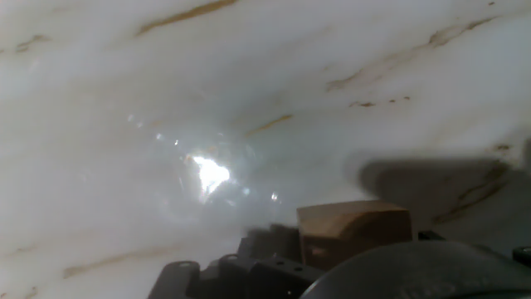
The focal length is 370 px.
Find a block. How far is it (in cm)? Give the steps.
Position in the image: (345, 228)
Edge pixels: (301, 240), (411, 226)
Size in pixels = √((411 - 301)² + (240 - 226)²) = 111 px
Physical size ≈ 5.9 cm
Distance from the camera = focal length × physical size / size in pixels = 370 × 5.9 / 111 = 19.7 cm
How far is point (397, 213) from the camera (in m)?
0.20
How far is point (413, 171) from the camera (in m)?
0.26
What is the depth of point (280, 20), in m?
0.27
